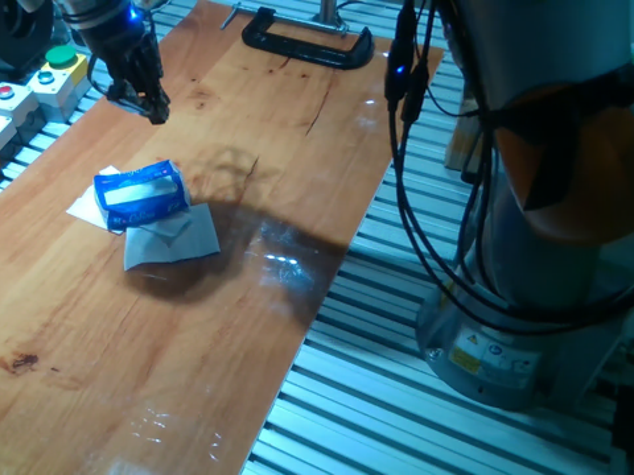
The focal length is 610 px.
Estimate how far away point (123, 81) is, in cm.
77.4
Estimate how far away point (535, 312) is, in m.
0.655
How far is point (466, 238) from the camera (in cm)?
71.6
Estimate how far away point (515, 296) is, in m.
0.659
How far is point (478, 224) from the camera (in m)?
0.703
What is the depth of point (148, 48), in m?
0.815
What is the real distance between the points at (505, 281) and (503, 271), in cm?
1.2
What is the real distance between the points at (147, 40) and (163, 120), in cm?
10.8
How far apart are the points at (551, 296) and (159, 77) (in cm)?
55.4
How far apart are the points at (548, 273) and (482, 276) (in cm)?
6.6
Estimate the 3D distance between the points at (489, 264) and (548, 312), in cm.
7.7
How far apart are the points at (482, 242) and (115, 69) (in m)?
0.484
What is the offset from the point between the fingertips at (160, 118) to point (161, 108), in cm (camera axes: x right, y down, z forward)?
0.2, -1.2, -0.5
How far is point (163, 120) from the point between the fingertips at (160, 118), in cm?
1.7
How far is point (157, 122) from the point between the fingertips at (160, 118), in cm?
2.3
